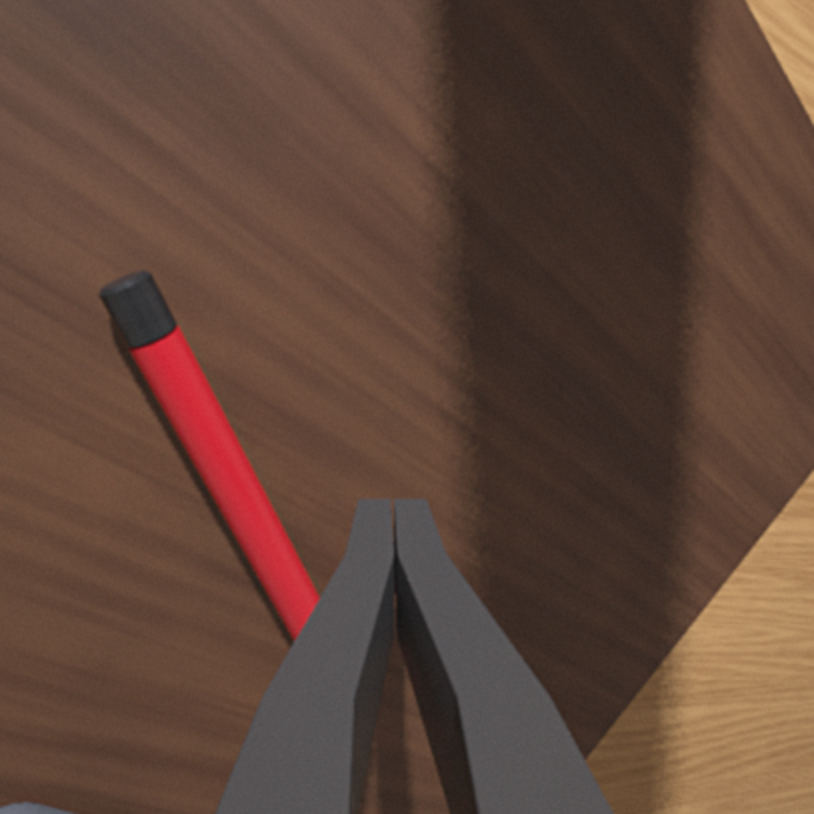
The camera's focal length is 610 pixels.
fingertips to the point at column 643, row 275 = 7 centimeters to the right, 5 centimeters up, 5 centimeters forward.
Up or down in image to aim the gripper at the marker at pixel column 209, row 441 = Up.
the marker at pixel column 209, row 441 horizontal offset from tool tip = 4 centimeters to the left.
